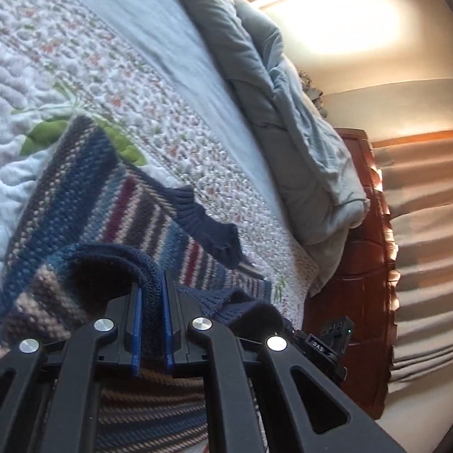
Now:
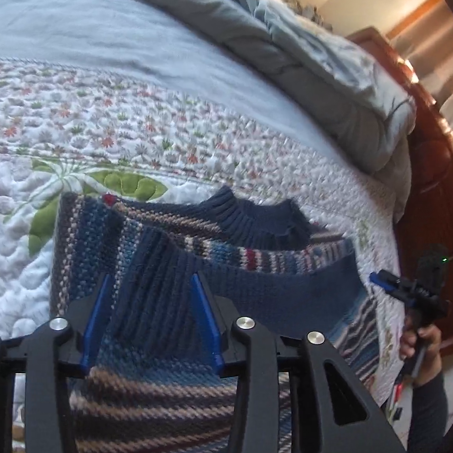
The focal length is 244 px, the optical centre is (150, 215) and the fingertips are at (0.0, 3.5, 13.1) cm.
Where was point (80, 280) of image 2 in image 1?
[65, 197]
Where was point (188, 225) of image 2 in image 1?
[155, 198]
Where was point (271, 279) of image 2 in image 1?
[205, 277]
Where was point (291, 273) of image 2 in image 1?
[220, 281]
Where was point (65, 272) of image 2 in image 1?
[53, 185]
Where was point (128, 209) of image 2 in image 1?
[118, 159]
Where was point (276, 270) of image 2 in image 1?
[210, 271]
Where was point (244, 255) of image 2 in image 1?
[191, 243]
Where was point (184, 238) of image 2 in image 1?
[154, 204]
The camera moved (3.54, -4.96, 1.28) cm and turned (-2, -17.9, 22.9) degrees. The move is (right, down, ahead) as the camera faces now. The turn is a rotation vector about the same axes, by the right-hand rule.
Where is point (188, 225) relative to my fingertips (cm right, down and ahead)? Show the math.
Same point in image 1: (155, 198)
Lens distortion: small
Without the rotation = (155, 198) rotated by (2, 17.9, -22.9) degrees = (223, 172)
Parallax in y = 172 − 225 = -53 px
Pixels from centre = 172 − 215 = -43 px
Depth = (focal length × move down − pixels from centre × move ahead) / parallax = (244 × (-4.96) − (-43) × 1.28) / (-53) = (-1210.24 − (-55.04)) / (-53) = -1155.2 / (-53) = 21.8 cm
Right of the camera = (x − centre x) × depth / focal length = (188 − 150) × 21.8 / 244 = 3.4 cm
Down from the camera = (y − centre y) × depth / focal length = (225 − 215) × 21.8 / 244 = 0.9 cm
Offset = (right, down, depth) − fingertips = (3.4, 0.9, 21.8) − (0.0, 3.5, 13.1) = (3.4, -2.6, 8.7) cm
Between the fingers? no
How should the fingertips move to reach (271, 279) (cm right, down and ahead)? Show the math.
Same point in image 1: (205, 277)
Lens distortion: too large to triangulate
Depth ≈ 21.9 cm
Right of the camera ≈ 12.3 cm
Down from the camera ≈ 6.5 cm
Offset = (right, down, depth) − fingertips = (12.3, 6.5, 21.9) − (0.0, 3.5, 13.1) = (12.3, 3.0, 8.8) cm
Between the fingers? no
